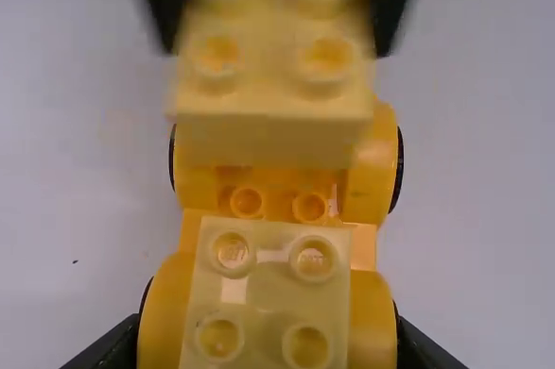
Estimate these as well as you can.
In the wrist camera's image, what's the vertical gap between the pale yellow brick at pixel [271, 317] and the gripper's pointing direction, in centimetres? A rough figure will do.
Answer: Jog 2 centimeters up.
